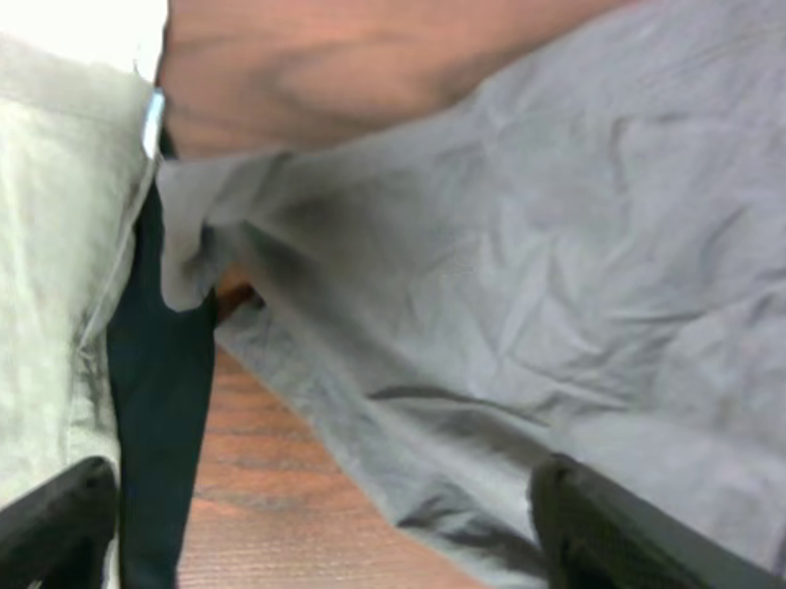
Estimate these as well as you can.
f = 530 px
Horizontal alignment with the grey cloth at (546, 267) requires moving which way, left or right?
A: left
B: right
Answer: B
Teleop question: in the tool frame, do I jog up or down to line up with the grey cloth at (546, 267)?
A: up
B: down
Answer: B
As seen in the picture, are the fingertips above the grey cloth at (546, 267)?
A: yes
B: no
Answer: B
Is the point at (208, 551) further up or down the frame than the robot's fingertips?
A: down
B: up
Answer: A
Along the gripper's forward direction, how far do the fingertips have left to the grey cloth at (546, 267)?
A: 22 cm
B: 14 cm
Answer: A
